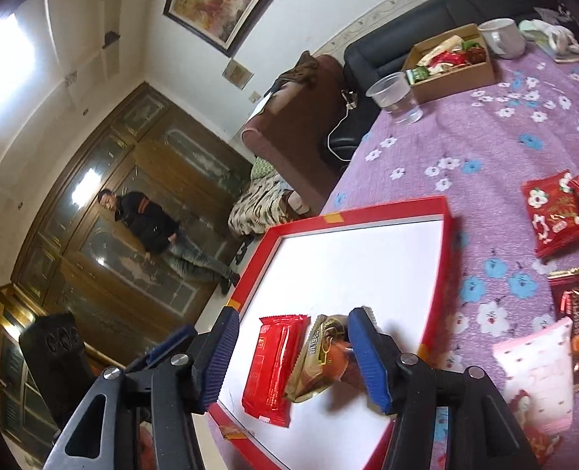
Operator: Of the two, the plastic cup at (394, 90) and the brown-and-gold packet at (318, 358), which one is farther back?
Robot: plastic cup
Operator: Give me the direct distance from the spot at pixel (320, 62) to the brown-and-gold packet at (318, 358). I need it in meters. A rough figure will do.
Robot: 1.7
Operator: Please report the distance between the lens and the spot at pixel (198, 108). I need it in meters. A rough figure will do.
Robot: 2.8
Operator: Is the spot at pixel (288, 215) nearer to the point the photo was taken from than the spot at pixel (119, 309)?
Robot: Yes.
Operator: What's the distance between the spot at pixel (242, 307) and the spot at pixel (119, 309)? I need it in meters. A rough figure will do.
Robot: 2.9
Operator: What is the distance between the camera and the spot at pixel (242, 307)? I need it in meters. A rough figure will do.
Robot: 0.3
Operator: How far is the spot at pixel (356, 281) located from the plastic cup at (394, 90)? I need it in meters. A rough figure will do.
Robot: 0.3
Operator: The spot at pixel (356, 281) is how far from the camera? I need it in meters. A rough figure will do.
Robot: 0.2
